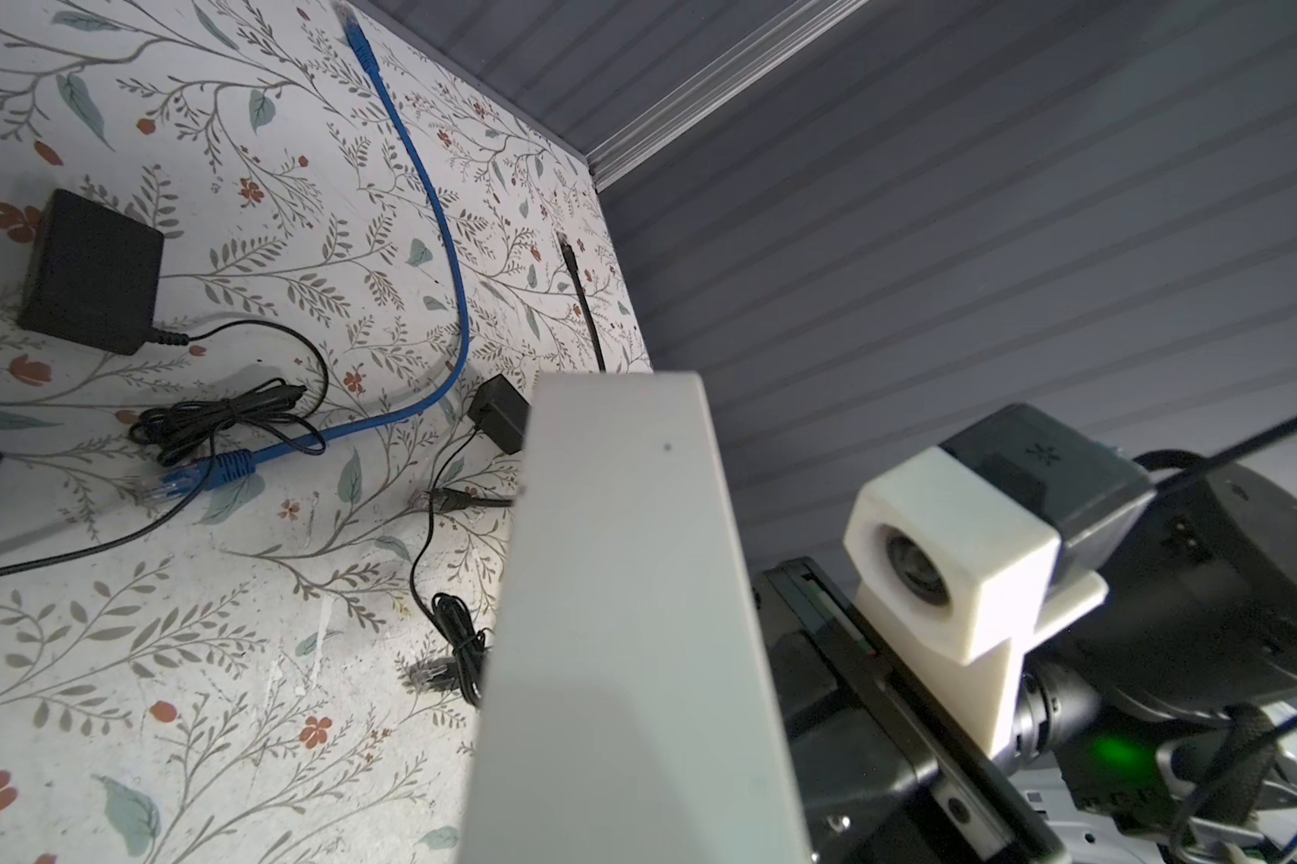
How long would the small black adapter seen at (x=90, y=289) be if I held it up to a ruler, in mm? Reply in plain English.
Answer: It comes to about 54 millimetres.
